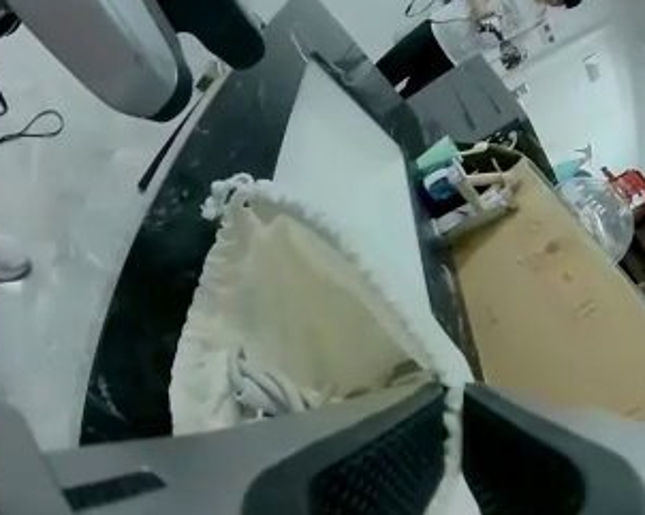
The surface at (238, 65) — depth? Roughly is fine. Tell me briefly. That's 0.16 m.
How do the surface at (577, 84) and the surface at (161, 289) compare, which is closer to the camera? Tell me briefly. Should be the surface at (161, 289).
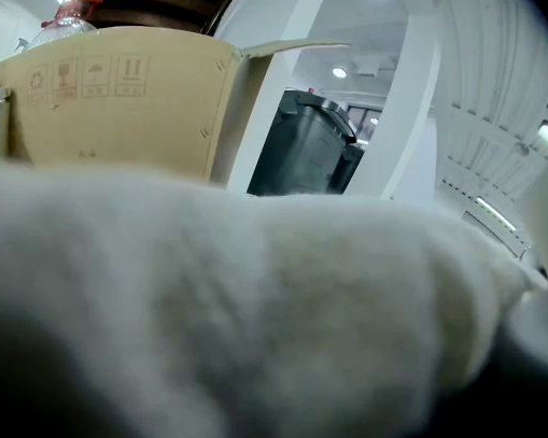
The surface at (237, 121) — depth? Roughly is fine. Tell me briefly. That's 0.57 m.
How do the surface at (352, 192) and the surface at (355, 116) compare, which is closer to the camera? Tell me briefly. Should be the surface at (352, 192).
